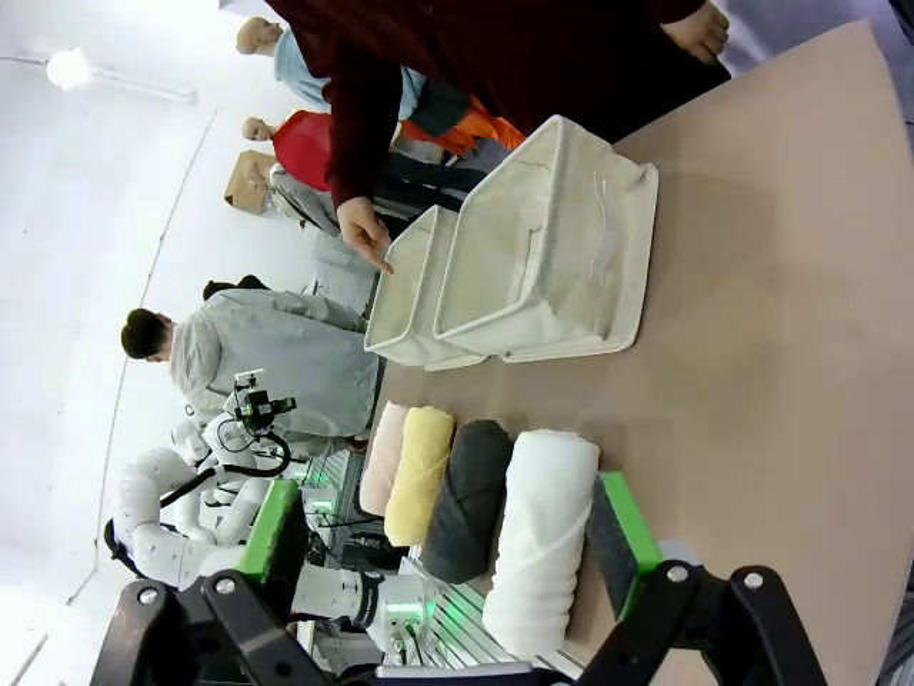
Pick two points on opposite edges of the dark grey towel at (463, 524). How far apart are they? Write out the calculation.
Actual span ≈ 21.4 cm
Edges: (449, 582), (489, 420)
Span in pixels = √((489 − 449)² + (582 − 420)²) = 167 px
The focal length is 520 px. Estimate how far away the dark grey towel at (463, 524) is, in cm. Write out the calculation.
Depth = focal length × actual span / span in pixels = 520 × 21.4 / 167 = 66.6 cm
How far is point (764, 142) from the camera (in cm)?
39.3
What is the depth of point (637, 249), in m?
0.509
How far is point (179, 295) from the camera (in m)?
4.415
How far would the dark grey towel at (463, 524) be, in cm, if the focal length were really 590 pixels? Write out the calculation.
Depth = focal length × actual span / span in pixels = 590 × 21.4 / 167 = 75.6 cm
